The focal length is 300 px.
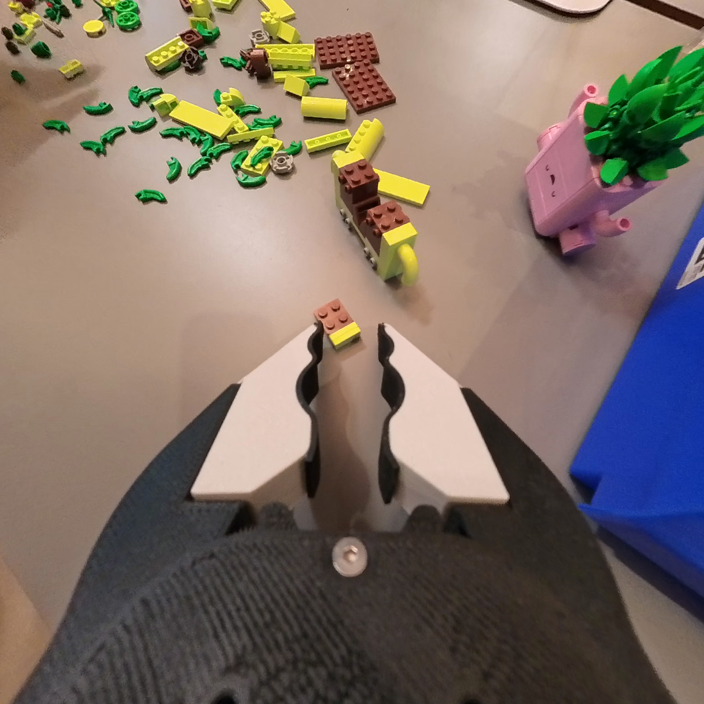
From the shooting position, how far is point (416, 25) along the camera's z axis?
0.251m

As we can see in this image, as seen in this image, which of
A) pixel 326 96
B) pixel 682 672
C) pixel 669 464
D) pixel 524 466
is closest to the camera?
pixel 524 466

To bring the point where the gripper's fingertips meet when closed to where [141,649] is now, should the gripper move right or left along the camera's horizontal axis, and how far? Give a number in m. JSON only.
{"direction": "left", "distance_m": 0.029}

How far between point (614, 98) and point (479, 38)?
0.183 metres

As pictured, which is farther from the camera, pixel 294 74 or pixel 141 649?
pixel 294 74

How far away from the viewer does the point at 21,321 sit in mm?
166

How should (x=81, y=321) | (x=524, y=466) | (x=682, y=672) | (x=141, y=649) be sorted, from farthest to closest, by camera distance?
(x=81, y=321) > (x=682, y=672) > (x=524, y=466) > (x=141, y=649)

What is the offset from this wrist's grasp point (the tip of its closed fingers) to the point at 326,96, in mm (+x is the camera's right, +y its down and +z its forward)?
(-19, -180, 72)

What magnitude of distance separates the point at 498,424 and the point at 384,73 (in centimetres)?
28.4

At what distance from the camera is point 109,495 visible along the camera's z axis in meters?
0.139

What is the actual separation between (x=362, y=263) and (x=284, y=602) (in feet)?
0.535

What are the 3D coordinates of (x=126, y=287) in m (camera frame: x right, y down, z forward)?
(-0.132, -0.038, 0.173)

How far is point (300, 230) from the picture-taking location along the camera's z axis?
7.32 inches

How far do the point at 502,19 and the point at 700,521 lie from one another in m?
0.376

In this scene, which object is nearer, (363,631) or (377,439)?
(363,631)

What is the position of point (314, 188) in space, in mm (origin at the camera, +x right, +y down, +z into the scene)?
(-25, -109, 197)

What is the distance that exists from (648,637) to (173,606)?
18.5 centimetres

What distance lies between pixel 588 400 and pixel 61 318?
289 millimetres

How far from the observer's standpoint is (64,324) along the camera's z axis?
166mm

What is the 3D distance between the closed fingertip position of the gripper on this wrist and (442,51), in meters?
0.256

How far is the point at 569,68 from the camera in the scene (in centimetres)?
23.3

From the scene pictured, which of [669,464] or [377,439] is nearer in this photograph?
[669,464]

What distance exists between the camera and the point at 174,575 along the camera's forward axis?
4.7 cm

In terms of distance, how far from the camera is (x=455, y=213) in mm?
190

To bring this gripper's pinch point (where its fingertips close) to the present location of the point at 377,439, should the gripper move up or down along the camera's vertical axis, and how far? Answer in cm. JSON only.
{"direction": "down", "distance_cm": 5.8}

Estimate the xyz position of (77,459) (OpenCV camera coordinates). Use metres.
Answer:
(-0.133, 0.052, 0.143)

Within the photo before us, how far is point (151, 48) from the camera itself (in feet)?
0.791
